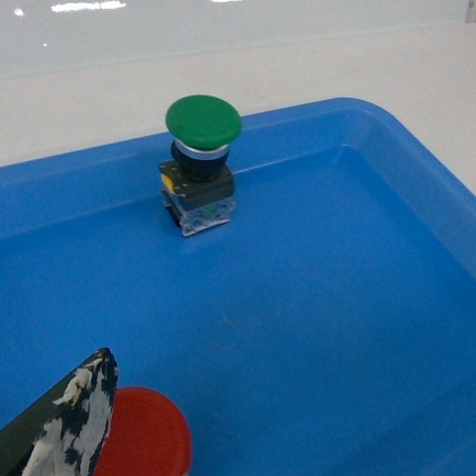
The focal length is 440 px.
To get the tool pointing straight at the red cap, which way do I go and by how much?
A. right by 4.4 centimeters, then up by 4.5 centimeters B. right by 4.4 centimeters, then down by 4.5 centimeters C. left by 4.4 centimeters, then up by 4.5 centimeters D. left by 4.4 centimeters, then down by 4.5 centimeters
D.
Can you confirm the jaws are lined up with the tray to within 4 centimeters?
A. Yes B. No
B.
With 9.5 centimeters more along my pointing direction, would I still be short of the tray?
A. Yes B. No
A.
